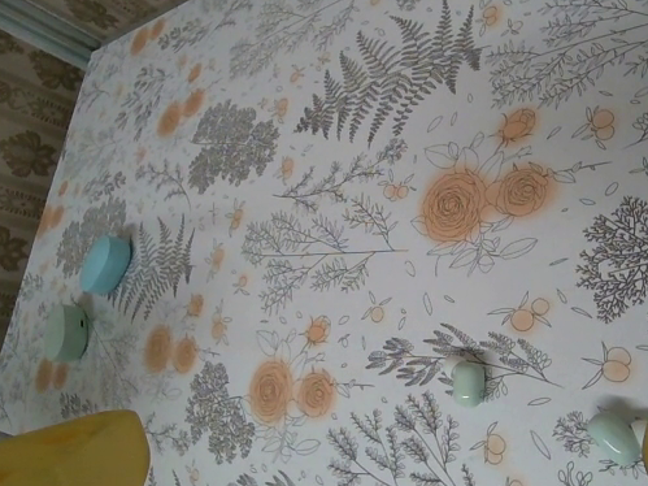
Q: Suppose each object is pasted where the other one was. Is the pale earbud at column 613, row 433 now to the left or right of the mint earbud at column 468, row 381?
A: left
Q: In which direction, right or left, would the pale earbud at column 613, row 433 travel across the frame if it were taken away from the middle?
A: right
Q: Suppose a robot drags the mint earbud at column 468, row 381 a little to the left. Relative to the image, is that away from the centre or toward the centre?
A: toward the centre
